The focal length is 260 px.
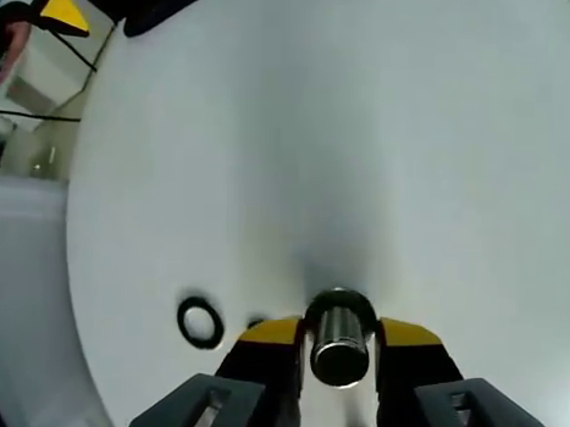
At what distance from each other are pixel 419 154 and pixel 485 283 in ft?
0.296

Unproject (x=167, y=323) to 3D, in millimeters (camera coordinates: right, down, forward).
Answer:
(-82, 73, 152)

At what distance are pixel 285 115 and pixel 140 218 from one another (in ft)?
0.408

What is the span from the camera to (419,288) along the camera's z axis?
125mm

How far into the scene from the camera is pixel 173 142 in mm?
172

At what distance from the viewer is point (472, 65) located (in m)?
0.137

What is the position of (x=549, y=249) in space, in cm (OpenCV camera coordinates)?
(17.9, 2.7, 10.6)

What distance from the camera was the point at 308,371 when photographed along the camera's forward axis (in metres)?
0.130

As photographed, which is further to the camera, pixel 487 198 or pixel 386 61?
pixel 386 61

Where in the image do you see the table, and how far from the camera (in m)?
(420, 93), 0.142 m

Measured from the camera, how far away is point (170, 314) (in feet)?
0.501

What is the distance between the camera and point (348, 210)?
140mm

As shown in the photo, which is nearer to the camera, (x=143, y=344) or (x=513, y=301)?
(x=513, y=301)

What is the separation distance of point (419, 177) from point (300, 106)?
0.282 ft

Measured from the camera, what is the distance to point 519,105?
4.92 inches

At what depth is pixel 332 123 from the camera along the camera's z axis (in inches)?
5.91

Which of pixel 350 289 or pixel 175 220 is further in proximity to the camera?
pixel 175 220

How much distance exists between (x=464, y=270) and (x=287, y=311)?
0.105 meters
